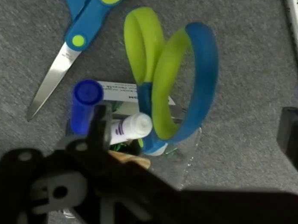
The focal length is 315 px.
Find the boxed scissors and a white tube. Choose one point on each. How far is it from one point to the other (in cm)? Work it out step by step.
Boxed scissors: at (206, 78), depth ≈ 13.3 cm
White tube: at (130, 129), depth ≈ 19.6 cm
Gap across the image ≈ 4.5 cm
Depth gap = 19.6 − 13.3 = 6.3 cm
Distance = √(gap across the image² + depth gap²) = √(4.5² + 6.3²) = 7.7 cm
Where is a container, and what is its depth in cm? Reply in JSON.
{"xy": [181, 164], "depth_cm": 35.9}
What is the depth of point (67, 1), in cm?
24.4
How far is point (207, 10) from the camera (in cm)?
27.8
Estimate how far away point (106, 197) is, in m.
0.093
